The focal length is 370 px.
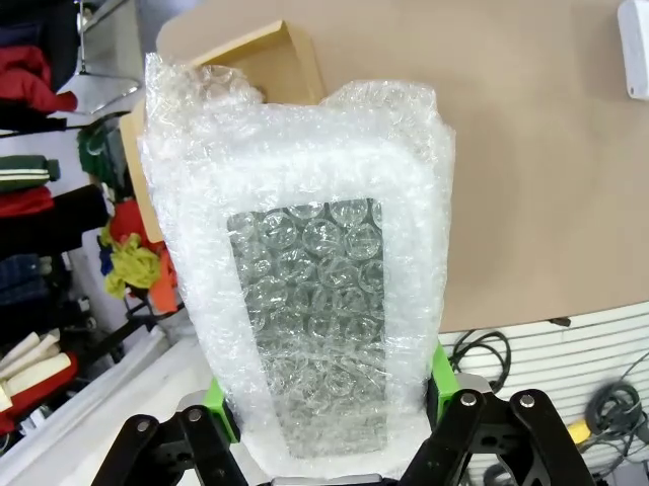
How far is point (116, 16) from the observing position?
1.52 m

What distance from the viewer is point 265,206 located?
0.288ft

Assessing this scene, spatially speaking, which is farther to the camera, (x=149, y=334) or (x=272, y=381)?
(x=149, y=334)

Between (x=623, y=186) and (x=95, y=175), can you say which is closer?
(x=623, y=186)

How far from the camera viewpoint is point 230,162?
8.4 centimetres

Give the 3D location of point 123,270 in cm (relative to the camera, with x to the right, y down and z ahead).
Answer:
(-98.0, 10.7, 158.1)

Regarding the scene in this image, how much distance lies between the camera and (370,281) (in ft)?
0.32

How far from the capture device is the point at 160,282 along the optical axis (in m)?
1.70

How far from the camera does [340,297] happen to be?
10.0 centimetres

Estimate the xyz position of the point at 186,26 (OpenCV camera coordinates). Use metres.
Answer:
(-0.236, -0.370, 0.505)

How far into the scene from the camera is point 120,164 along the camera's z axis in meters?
1.50

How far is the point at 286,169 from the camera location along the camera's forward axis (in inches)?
3.34

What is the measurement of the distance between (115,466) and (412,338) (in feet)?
0.30

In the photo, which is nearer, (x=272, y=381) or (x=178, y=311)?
(x=272, y=381)

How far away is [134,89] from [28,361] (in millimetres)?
1360

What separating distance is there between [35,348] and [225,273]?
1.47m

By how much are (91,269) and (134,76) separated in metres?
1.24

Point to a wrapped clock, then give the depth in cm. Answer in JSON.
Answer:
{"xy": [314, 304], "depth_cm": 10.0}
